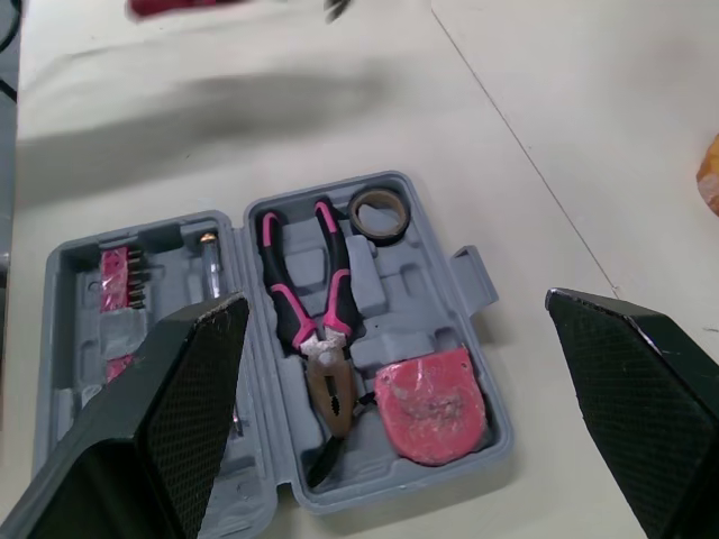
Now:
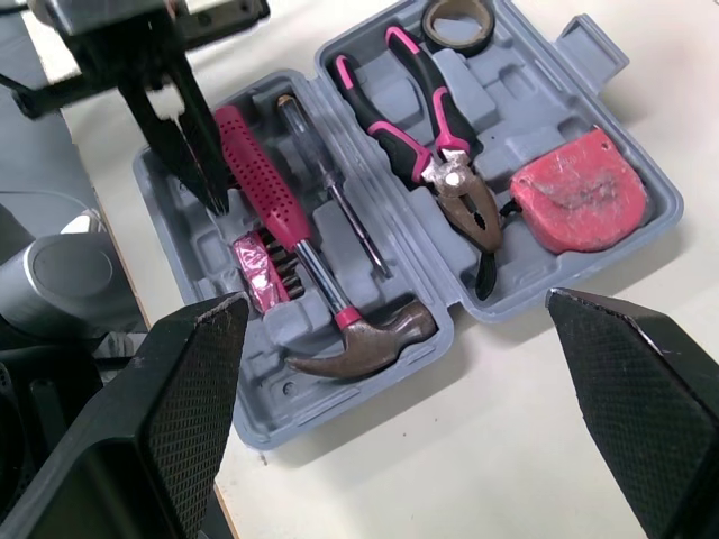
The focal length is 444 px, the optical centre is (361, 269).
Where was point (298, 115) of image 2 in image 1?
[214, 255]
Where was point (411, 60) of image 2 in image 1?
[328, 235]
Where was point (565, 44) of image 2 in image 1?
[455, 264]
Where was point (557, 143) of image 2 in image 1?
[425, 351]
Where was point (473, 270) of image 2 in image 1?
[315, 452]
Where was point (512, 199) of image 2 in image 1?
[372, 391]
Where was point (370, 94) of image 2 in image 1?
[286, 253]
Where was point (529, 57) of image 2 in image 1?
[428, 263]
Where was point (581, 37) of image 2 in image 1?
[467, 264]
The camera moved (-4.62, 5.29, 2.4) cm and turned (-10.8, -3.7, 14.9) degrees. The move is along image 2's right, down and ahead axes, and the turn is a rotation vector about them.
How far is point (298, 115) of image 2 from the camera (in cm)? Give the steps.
Same point in image 1: (214, 255)
Lens distortion: small
Corrected for the turn = (214, 255) rotated by (10.8, 3.7, -14.9) degrees = (233, 207)
Parallax in y = 207 - 115 = 92 px
Pixels from centre = 207 - 269 = -62 px
Depth = (focal length * move down - pixels from centre * move ahead) / parallax = (444 * 5.29 - (-62) * 2.4) / 92 = (2348.76 - (-148.8)) / 92 = 2497.56 / 92 = 27.1 cm
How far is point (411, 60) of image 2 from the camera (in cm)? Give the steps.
Same point in image 1: (328, 235)
Lens distortion: small
Corrected for the turn = (328, 235) rotated by (10.8, 3.7, -14.9) degrees = (337, 156)
Parallax in y = 156 - 60 = 96 px
Pixels from centre = 156 - 269 = -113 px
Depth = (focal length * move down - pixels from centre * move ahead) / parallax = (444 * 5.29 - (-113) * 2.4) / 96 = (2348.76 - (-271.2)) / 96 = 2619.96 / 96 = 27.3 cm
